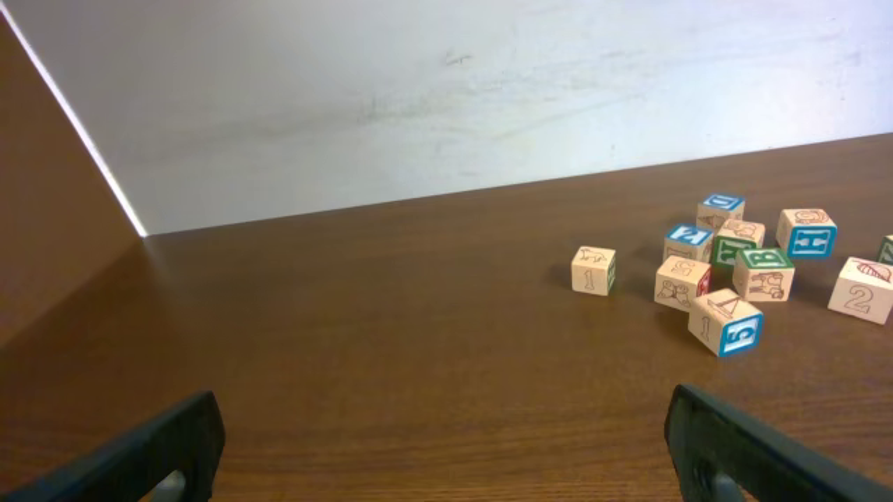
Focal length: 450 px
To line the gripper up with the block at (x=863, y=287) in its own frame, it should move 0.283 m right and 0.084 m down.
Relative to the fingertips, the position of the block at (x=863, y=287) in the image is higher.
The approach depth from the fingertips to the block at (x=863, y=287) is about 0.193 m.
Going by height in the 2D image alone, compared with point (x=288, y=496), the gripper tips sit higher.
